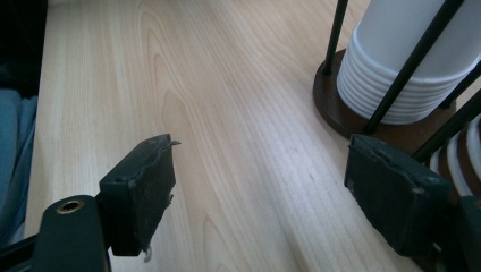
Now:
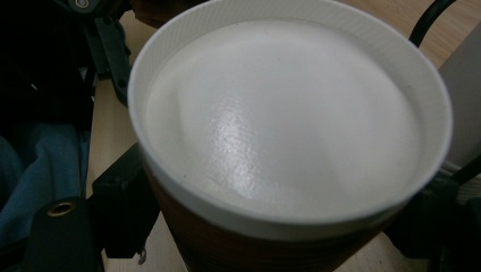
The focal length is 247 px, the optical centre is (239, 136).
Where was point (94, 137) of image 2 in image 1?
[39, 93]
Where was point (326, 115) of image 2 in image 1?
out of view
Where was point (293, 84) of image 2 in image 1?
out of view
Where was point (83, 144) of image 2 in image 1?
[26, 101]
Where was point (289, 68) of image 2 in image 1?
out of view
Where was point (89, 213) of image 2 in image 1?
on the gripper
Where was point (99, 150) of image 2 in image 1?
[44, 105]
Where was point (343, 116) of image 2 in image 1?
out of view
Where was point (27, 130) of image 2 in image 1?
out of view
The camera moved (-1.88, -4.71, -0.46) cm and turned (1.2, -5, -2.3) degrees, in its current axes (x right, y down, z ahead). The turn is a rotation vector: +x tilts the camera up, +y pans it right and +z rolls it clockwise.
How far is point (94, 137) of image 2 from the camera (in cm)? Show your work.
In image 1: (39, 93)
Lens distortion: small
Without the rotation = (39, 93) rotated by (-1.2, 5, 2.3) degrees = (75, 94)
Shift in y = 94 - 137 = -43 px
Pixels from centre = 94 - 136 = -42 px
Depth = (focal length · move down - pixels from centre · move ahead) / shift = (247 · (-4.71) - (-42) · (-0.46)) / (-43) = (-1163.37 - 19.32) / (-43) = -1182.69 / (-43) = 27.5 cm
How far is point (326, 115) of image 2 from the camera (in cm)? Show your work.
In image 1: out of view, so can't triangulate
Estimated depth ≈ 7.5 cm
